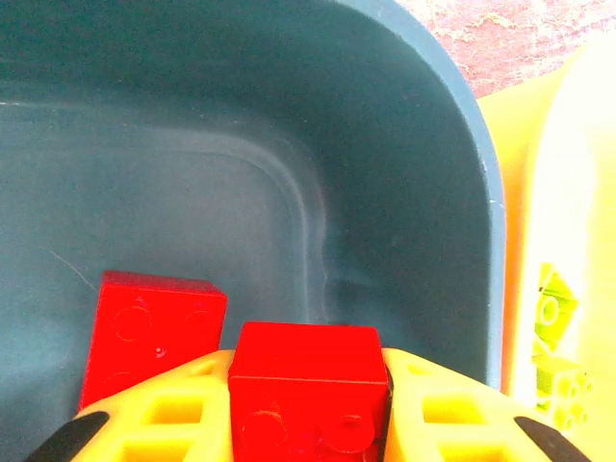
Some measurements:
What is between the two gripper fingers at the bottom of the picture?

It is a red toy building brick.

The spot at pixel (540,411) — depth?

18.5 centimeters.

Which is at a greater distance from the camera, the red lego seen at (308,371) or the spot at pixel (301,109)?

The spot at pixel (301,109).

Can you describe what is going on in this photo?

A gripper with yellow fingers is holding a red toy brick over a dark bin, and another red brick lies in the bin. To the right is part of a yellow container with yellow-green bricks in it. A reddish, worn surface shows in the top right corner.

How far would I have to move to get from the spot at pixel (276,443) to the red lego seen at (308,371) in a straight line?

1.5 centimeters.

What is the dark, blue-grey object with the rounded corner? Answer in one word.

Bin

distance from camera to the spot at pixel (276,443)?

7.2 centimeters.

